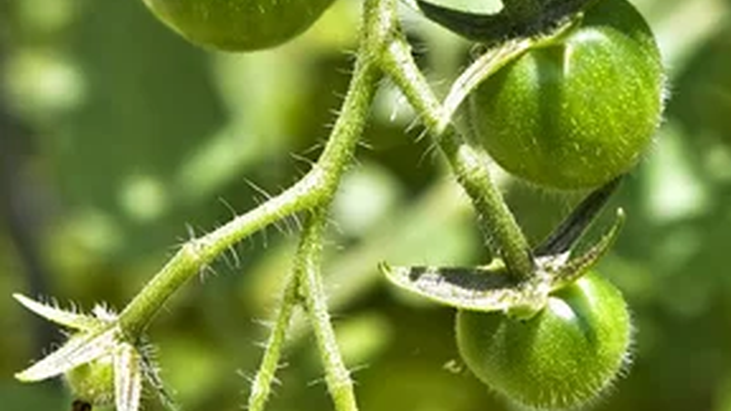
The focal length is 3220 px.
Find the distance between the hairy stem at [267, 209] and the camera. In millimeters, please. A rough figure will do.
304
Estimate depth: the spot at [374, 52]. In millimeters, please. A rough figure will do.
304
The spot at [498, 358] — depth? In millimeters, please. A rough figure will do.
306
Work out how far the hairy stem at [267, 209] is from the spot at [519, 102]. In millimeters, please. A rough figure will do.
26
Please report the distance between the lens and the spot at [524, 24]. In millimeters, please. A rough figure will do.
303
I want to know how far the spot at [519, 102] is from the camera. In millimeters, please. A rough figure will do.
302
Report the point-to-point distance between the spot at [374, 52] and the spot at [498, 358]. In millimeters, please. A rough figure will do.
32
